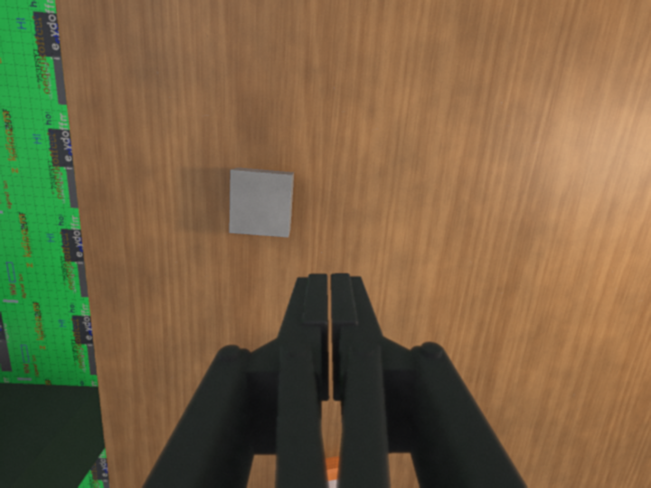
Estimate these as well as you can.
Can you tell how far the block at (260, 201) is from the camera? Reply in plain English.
The picture puts the block at (260, 201) at a depth of 0.330 meters.
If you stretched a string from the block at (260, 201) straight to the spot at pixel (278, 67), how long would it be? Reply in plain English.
Straight-line distance, the block at (260, 201) to the spot at pixel (278, 67): 0.127 meters.
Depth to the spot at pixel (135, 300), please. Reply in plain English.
The estimated depth of the spot at pixel (135, 300) from the camera is 0.389 meters.
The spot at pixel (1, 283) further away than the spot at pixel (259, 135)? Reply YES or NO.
YES
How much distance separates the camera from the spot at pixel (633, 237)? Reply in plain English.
From the viewpoint of this photo, the spot at pixel (633, 237) is 0.389 meters away.
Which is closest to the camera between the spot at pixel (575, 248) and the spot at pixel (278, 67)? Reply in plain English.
Comparing the spot at pixel (575, 248) and the spot at pixel (278, 67), the smaller distance from the camera belongs to the spot at pixel (278, 67).
